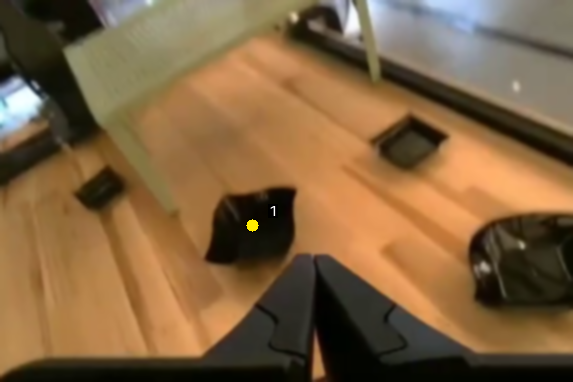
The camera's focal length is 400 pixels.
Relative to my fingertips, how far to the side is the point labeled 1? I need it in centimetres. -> 3.9 left
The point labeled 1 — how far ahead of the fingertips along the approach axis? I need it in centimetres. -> 28.1
